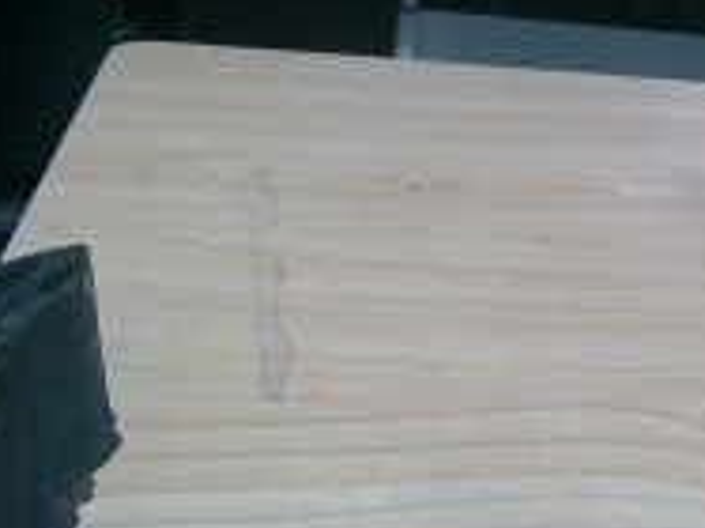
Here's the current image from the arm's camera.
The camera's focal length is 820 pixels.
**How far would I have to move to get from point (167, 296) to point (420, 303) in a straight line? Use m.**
0.077 m

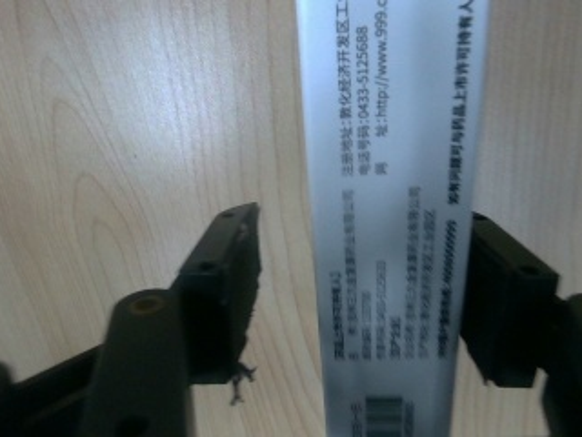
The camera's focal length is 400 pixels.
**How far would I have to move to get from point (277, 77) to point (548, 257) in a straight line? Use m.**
0.141 m

